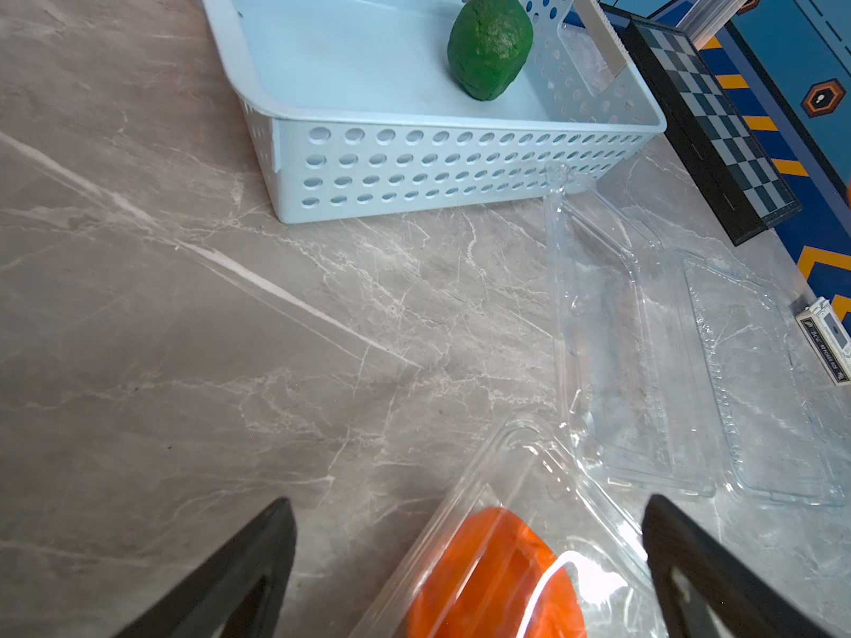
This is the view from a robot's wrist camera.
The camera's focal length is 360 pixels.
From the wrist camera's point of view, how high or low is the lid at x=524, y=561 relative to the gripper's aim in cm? 6.0 down
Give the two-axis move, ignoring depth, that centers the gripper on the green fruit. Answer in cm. 1.4 to the right, 14.8 up
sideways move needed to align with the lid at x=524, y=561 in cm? 2.0 to the right
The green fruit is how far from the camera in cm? 28.7
